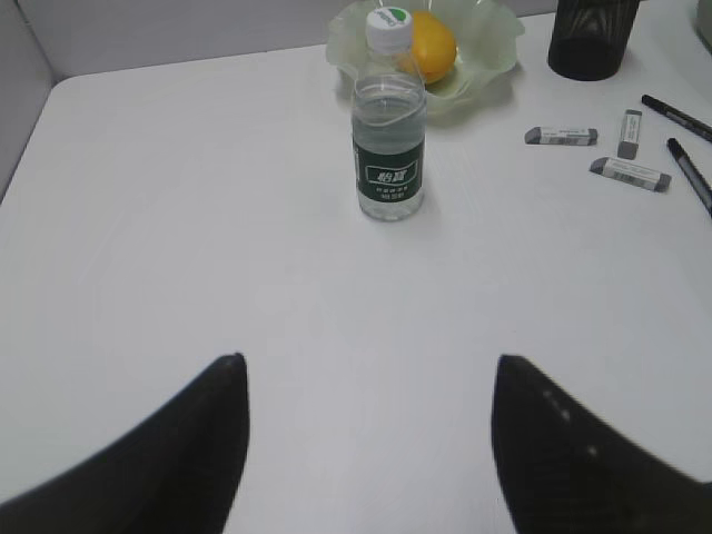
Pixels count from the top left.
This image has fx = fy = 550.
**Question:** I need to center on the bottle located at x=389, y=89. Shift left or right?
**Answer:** right

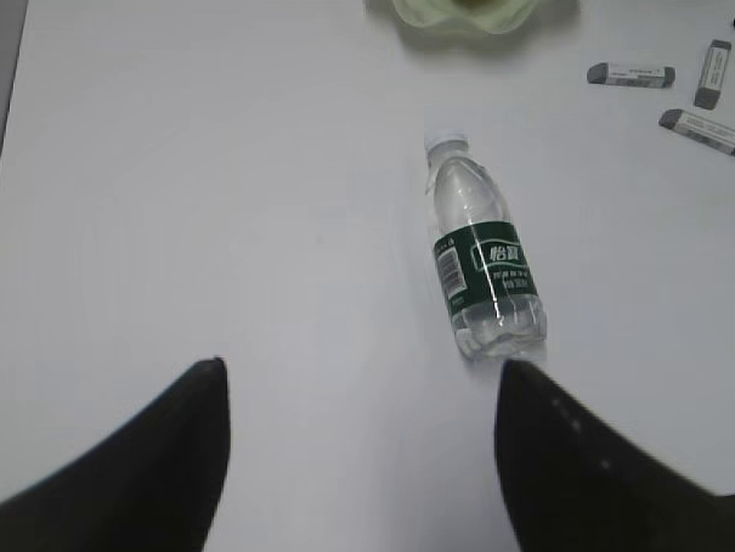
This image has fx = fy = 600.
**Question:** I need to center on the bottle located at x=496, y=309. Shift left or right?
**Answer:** right

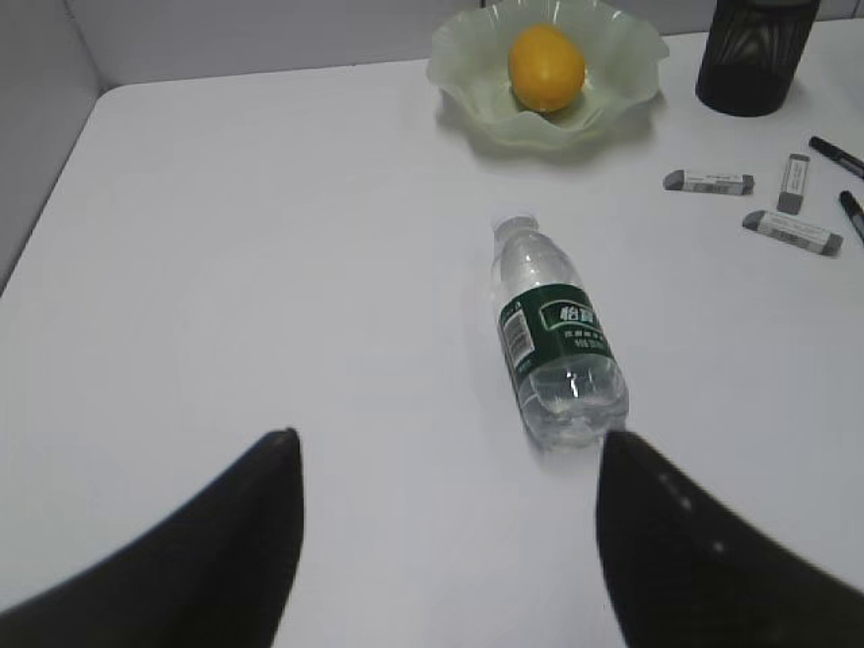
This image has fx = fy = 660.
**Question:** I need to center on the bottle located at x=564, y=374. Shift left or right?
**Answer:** right

